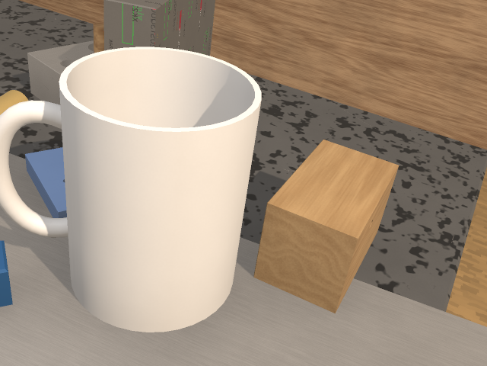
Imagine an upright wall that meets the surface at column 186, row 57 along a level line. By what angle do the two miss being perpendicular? Around 89°
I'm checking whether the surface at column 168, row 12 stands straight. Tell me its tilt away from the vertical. Around 0°
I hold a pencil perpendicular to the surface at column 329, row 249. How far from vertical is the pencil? Around 90°
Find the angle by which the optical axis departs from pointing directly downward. Around 57°
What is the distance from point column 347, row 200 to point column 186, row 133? Around 4.6 inches
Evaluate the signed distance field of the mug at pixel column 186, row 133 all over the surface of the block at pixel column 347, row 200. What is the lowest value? Around 0.5 inches
